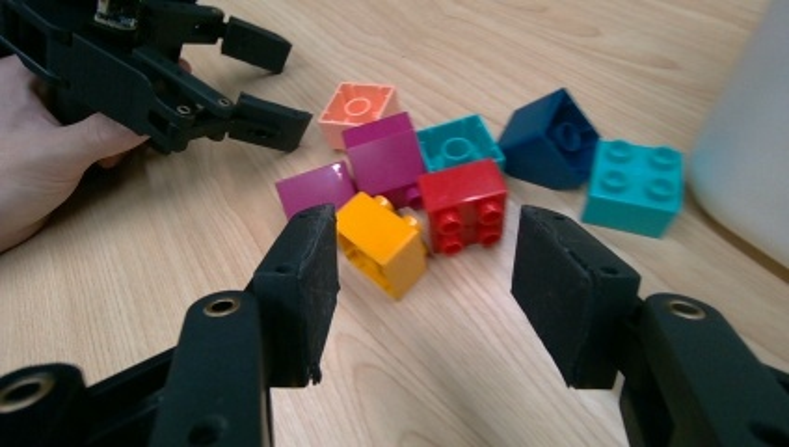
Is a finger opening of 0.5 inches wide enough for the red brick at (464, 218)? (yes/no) No
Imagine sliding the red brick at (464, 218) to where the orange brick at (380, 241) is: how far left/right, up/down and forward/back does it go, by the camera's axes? 1.3 inches to the left, 0.3 inches down and 0.4 inches back
